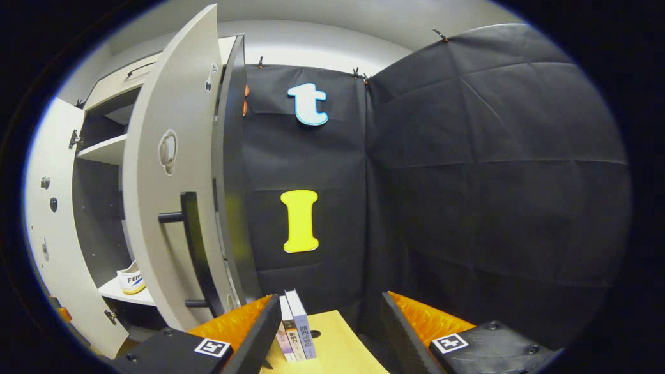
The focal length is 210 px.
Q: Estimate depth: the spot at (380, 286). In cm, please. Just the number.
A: 86.4
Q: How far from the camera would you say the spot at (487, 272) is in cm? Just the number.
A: 42.6
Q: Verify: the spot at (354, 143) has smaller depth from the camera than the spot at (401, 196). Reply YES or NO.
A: NO
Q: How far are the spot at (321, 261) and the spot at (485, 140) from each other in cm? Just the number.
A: 87.9
